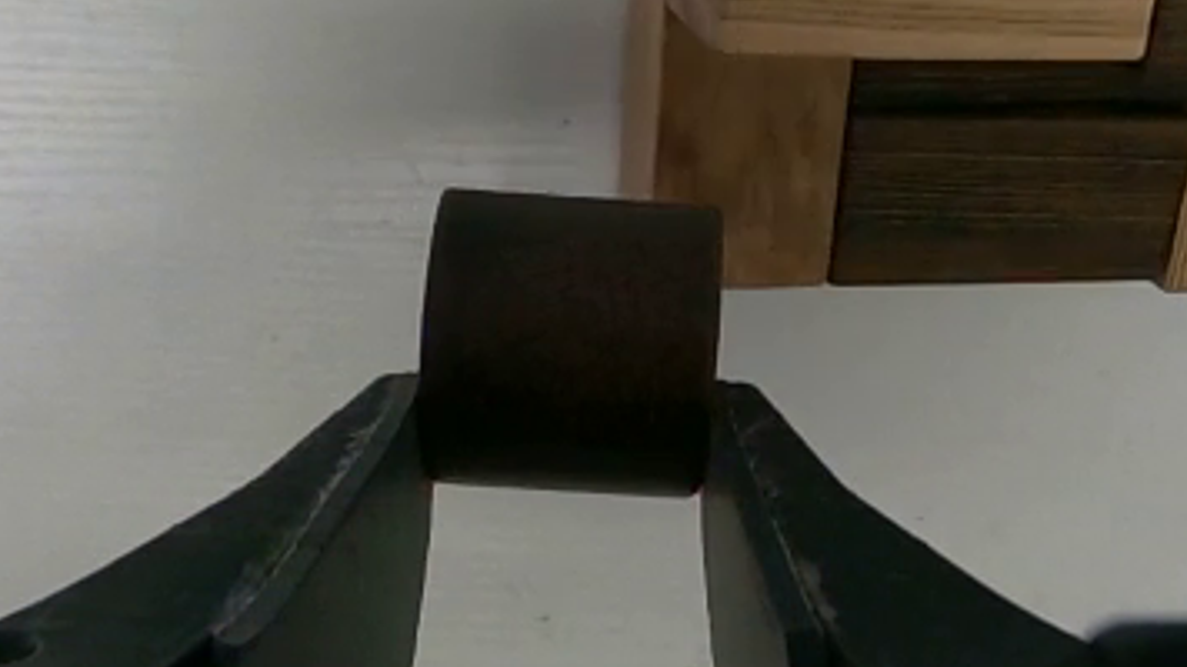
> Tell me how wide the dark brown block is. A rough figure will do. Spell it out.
three centimetres
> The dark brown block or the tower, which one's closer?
the dark brown block
